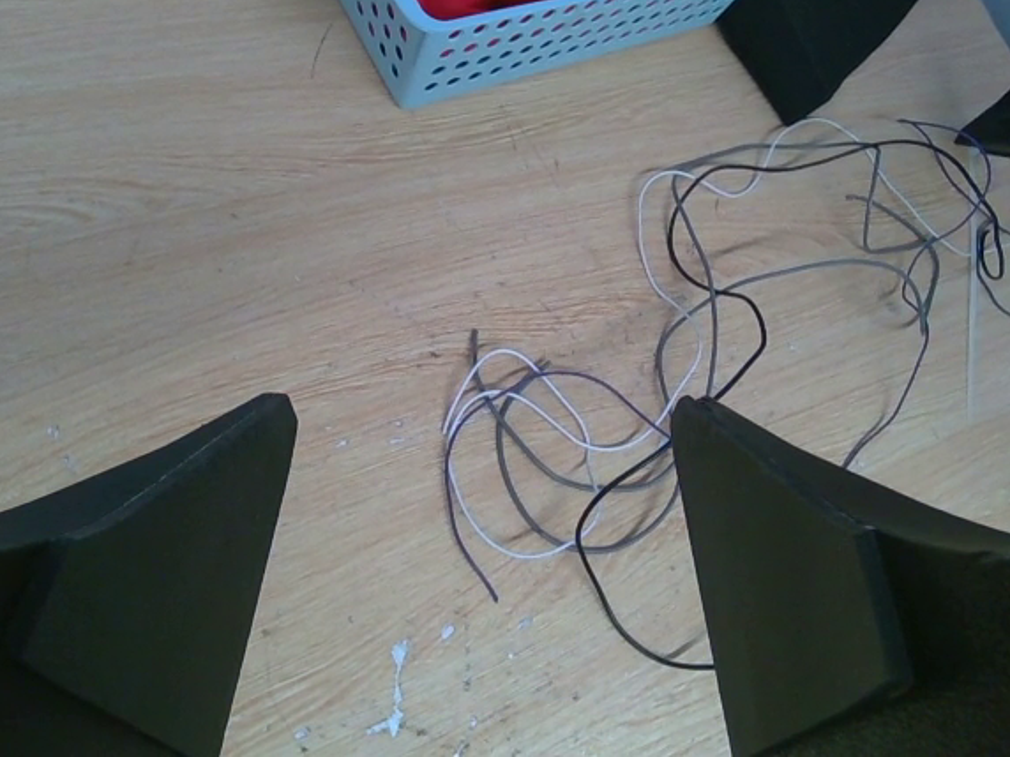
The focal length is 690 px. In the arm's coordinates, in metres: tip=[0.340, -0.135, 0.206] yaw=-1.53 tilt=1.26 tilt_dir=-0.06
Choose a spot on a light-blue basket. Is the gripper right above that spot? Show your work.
Light-blue basket: pixel (428, 59)
Going straight down, the gripper lands at: (340, 518)
Offset right in the picture ≈ 0.021 m
Offset up in the picture ≈ 0.228 m
Picture right, in the arm's axes = (cos(yaw), sin(yaw)) = (cos(-1.53), sin(-1.53)) = (0.041, -0.999)
Picture up, in the arm's axes = (-sin(yaw), cos(yaw)) = (0.999, 0.041)
Move = offset right × picture right + offset up × picture up = 0.021 × (0.041, -0.999) + 0.228 × (0.999, 0.041) = (0.229, -0.012) m
New position = tip + move = (0.340, -0.135) + (0.229, -0.012) = (0.569, -0.147) m
Length of the move = √(0.229² + (-0.012)²) = 0.229 m
Lined up (within 0.02 m)? 0.229 ≥ 0.02, so no
